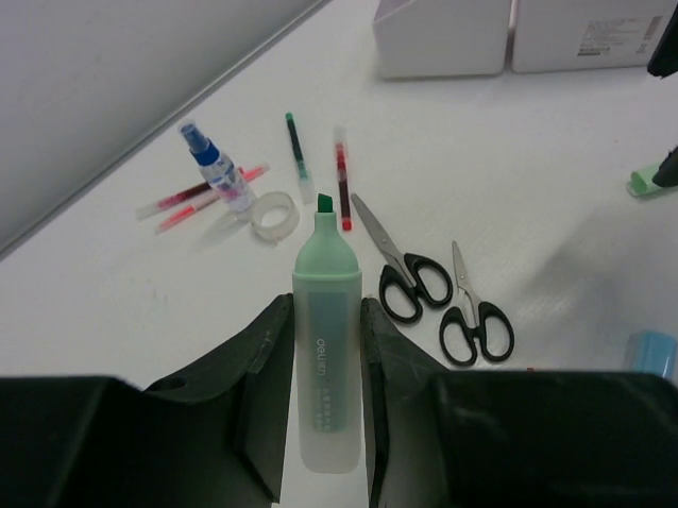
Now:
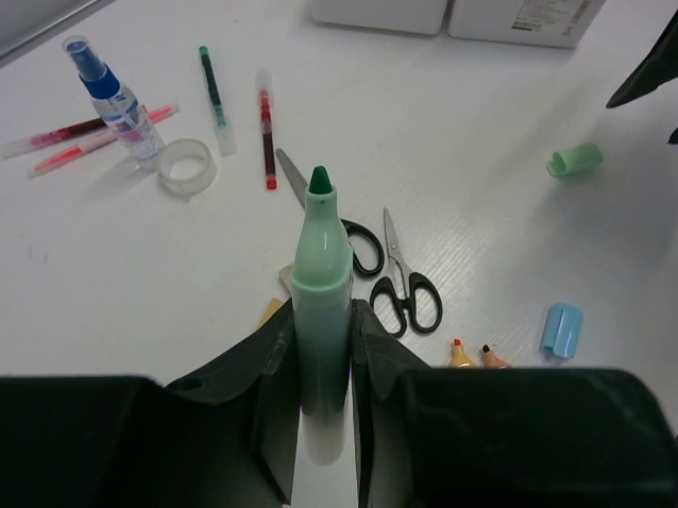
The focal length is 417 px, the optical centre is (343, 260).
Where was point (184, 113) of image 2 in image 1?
[273, 170]
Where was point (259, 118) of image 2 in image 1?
[336, 168]
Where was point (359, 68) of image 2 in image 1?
[426, 114]
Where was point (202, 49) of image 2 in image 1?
[288, 115]
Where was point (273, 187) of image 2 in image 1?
[348, 228]
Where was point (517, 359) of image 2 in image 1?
hidden
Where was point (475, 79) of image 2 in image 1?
[542, 109]
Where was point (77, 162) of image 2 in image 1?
[190, 218]
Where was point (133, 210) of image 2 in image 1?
[231, 256]
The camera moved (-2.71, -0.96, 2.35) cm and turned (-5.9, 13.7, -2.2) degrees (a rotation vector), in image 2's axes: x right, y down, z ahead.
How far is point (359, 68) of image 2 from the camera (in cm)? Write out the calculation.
Match in image 1: (426, 114)
Lens distortion: small
Without the rotation = (426, 114) rotated by (5.9, -13.7, 2.2) degrees = (333, 69)
Shift in x = 333 - 359 = -26 px
Pixels from centre = 333 - 343 = -10 px
Depth = (focal length · move right - pixels from centre · move ahead) / shift = (417 · (-2.71) - (-10) · 2.35) / (-26) = (-1130.07 - (-23.5)) / (-26) = -1106.57 / (-26) = 42.6 cm
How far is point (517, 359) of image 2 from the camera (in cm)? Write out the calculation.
Match in image 1: hidden, so can't triangulate
Depth ≈ 32.1 cm
